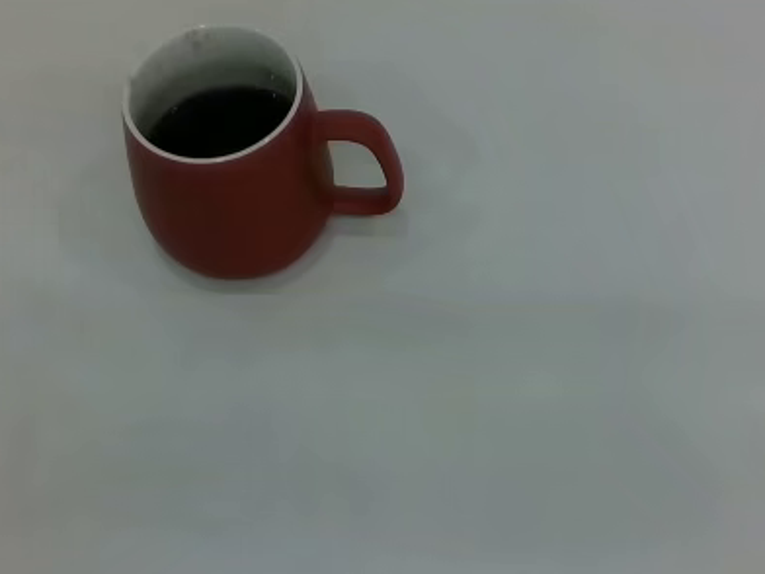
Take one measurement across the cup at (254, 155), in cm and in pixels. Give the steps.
Actual size ≈ 11.2 cm
Edges: (187, 31), (306, 251)
Apparent size = √((306 − 187)² + (251 − 31)²) = 250 px
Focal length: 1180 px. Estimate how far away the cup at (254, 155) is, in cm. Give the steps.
Distance = focal length × actual size / apparent size = 1180 × 11.2 / 250 = 52.9 cm
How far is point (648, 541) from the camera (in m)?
0.498
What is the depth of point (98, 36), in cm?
65.2
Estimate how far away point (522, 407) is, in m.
0.531
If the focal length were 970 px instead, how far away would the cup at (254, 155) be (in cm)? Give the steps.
Distance = focal length × actual size / apparent size = 970 × 11.2 / 250 = 43.5 cm
